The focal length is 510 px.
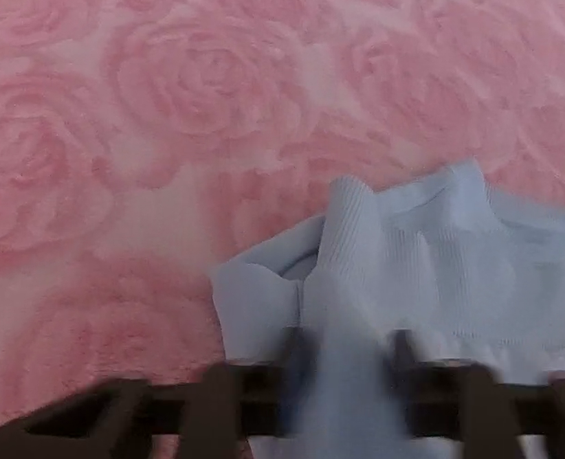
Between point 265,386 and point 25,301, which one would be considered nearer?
point 265,386

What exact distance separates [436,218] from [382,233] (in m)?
0.032

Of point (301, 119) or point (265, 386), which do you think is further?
point (301, 119)

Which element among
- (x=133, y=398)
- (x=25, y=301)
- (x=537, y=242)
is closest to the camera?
(x=133, y=398)

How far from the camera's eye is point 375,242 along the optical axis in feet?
0.670

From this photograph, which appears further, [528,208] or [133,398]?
[528,208]

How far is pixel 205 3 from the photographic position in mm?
324

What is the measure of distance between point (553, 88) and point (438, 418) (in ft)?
1.240

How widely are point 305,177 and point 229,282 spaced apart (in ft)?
0.263

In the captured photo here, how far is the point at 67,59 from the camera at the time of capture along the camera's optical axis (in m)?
0.261

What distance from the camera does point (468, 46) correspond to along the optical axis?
380 millimetres

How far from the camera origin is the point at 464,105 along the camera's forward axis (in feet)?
1.056

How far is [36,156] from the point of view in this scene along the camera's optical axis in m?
0.217

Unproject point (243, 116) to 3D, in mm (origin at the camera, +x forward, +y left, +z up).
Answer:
(263, 21, 58)

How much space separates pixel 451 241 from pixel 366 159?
0.070 meters

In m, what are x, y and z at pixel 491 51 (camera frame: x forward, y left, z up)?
(0.385, -0.171, 0.150)

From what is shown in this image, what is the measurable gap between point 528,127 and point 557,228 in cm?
11.4

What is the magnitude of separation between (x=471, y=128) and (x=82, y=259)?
0.788ft

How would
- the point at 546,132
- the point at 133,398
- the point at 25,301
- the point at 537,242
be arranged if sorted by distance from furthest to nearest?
the point at 546,132 > the point at 537,242 > the point at 25,301 > the point at 133,398

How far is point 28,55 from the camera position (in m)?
0.256

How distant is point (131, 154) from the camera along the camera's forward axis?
231mm

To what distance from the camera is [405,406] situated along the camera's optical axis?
0.099 meters

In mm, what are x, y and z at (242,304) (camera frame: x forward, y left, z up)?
(178, 14, -26)
